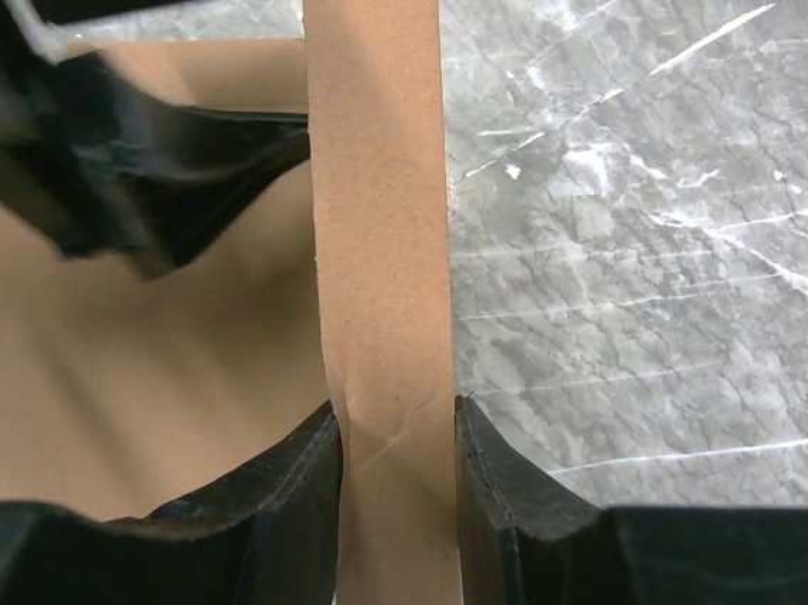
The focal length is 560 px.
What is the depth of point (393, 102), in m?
0.121
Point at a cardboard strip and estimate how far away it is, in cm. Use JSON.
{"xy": [373, 50], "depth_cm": 12.0}
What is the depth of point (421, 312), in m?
0.124
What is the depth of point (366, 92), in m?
0.120
